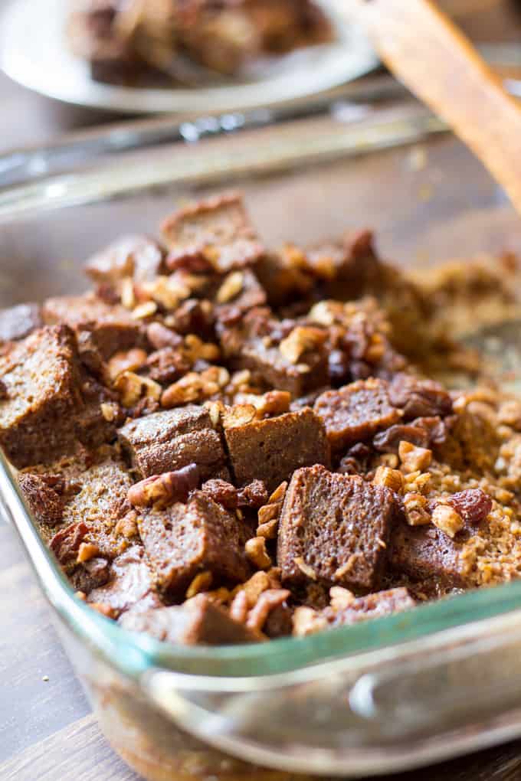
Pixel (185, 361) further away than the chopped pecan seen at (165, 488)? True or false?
True
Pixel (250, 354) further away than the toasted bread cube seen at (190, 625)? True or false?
True
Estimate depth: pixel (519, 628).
28.6 centimeters
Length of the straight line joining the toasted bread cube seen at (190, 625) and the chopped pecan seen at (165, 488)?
4.8 centimeters
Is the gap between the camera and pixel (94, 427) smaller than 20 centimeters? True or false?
False
